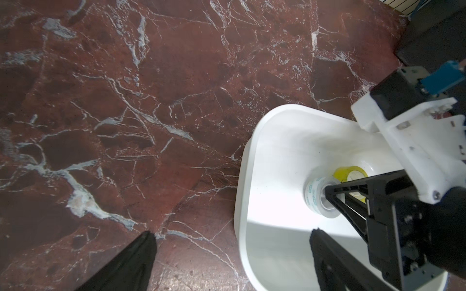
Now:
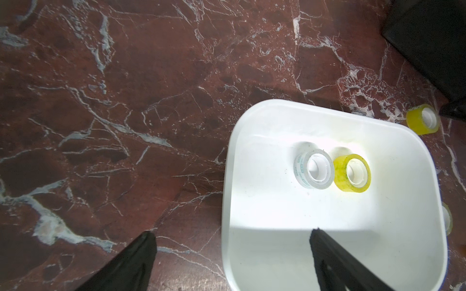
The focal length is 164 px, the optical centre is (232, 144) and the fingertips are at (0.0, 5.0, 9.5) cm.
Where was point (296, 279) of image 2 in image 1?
[300, 276]
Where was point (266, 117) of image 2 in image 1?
[284, 120]
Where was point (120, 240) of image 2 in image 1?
[141, 221]
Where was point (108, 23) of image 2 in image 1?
[145, 23]
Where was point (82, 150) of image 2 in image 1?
[114, 135]
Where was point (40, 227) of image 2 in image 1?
[72, 199]
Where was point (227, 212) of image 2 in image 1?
[245, 206]
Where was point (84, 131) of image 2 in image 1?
[117, 118]
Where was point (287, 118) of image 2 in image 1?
[302, 124]
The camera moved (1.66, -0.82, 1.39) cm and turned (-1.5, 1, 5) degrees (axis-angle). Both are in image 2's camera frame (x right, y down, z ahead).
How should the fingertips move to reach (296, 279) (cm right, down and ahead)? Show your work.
Match in image 1: (300, 276)
Lens distortion: small
Without the rotation = (300, 276) rotated by (1.5, -1, -5) degrees = (306, 262)
Disparity in y = 262 - 279 = -17 px
Pixels from centre = 262 - 144 = 118 px
Depth = (focal length * move down - pixels from centre * move ahead) / disparity = (164 * (-0.82) - 118 * 1.39) / (-17) = (-134.48 - 164.02) / (-17) = -298.5 / (-17) = 17.6 cm
Right of the camera ~ 6.9 cm
Down from the camera ~ 13.7 cm
Offset = (right, down, depth) - fingertips = (6.9, 13.7, 17.6) - (0.0, 5.0, 9.5) = (6.9, 8.7, 8.1) cm
Would the fingertips close on that exact spot? no
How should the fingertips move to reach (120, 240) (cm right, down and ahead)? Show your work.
Match in image 1: (141, 221)
Lens distortion: small
Without the rotation = (141, 221) rotated by (1.5, -1, -5) degrees = (145, 224)
Disparity in x = 145 - 120 = 25 px
Pixels from centre = 145 - 232 = -87 px
Depth = (focal length * move right - pixels from centre * move ahead) / disparity = (164 * 1.66 - (-87) * 1.39) / 25 = (272.24 - (-120.93)) / 25 = 393.17 / 25 = 15.7 cm
Right of the camera ~ -10.7 cm
Down from the camera ~ 8.7 cm
Offset = (right, down, depth) - fingertips = (-10.7, 8.7, 15.7) - (0.0, 5.0, 9.5) = (-10.7, 3.7, 6.2) cm
Would the fingertips close on that exact spot? no
